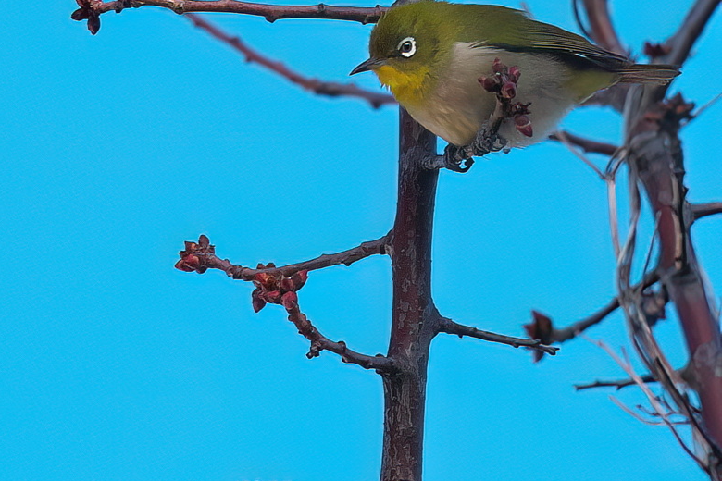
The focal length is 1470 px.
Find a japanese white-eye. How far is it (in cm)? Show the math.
Location: (470, 51)
Edges: (359, 66), (678, 74)
Apparent span = √((678 − 359)² + (74 − 66)²) = 319 px
Actual span ≈ 11.6 cm
Distance = focal length × actual span / apparent span = 1470 × 11.6 / 319 = 53.5 cm
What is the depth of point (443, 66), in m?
0.539
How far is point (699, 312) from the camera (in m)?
0.430
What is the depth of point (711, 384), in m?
0.423
